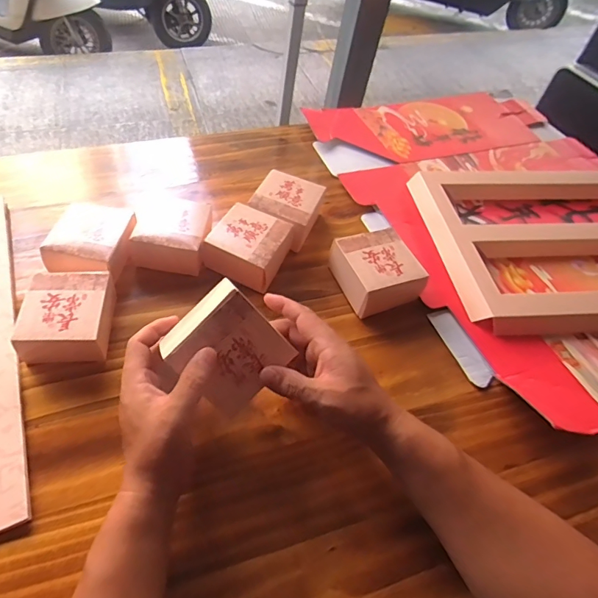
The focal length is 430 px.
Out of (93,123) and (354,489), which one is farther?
(93,123)

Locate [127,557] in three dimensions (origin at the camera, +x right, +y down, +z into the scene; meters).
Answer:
(-0.123, 0.180, 0.314)

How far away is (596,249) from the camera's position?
26.34 inches

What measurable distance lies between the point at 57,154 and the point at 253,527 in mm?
617

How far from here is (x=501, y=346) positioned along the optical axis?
54.5 cm

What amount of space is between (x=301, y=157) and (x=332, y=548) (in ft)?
1.846

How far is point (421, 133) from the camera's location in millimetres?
811

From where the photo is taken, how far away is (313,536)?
0.417 meters

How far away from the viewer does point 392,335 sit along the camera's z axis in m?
0.548

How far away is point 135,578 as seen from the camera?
31.5 centimetres

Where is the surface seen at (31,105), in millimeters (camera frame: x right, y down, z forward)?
(-1402, -1010, 1980)

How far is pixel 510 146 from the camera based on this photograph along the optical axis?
82.2 cm

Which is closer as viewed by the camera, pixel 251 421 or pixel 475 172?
pixel 251 421

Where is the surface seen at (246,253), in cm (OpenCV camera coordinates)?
(-6.5, -5.8, 51.5)

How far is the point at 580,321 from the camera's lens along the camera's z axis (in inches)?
22.67

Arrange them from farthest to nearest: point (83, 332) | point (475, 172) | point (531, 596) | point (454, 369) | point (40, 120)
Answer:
point (40, 120), point (475, 172), point (454, 369), point (83, 332), point (531, 596)

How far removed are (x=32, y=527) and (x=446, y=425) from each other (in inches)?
16.03

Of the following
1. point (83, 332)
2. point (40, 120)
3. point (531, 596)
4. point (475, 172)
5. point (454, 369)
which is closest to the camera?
point (531, 596)

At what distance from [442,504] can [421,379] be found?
0.152m

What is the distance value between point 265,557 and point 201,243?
0.326 meters

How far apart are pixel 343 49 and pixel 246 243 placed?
86.2 cm

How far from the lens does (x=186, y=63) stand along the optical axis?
2458 millimetres

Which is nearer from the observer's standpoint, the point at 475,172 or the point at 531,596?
the point at 531,596
